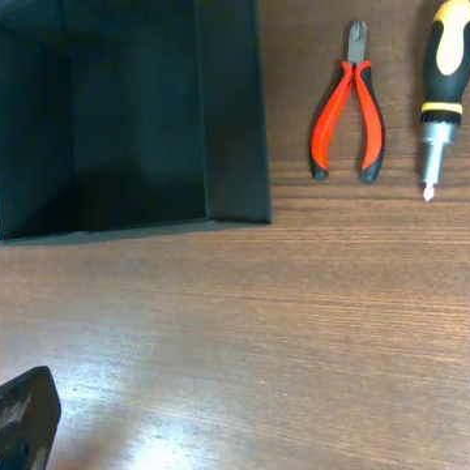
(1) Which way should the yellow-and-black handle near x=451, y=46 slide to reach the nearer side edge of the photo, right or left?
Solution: Right
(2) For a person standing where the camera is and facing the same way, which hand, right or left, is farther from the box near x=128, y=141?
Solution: Right
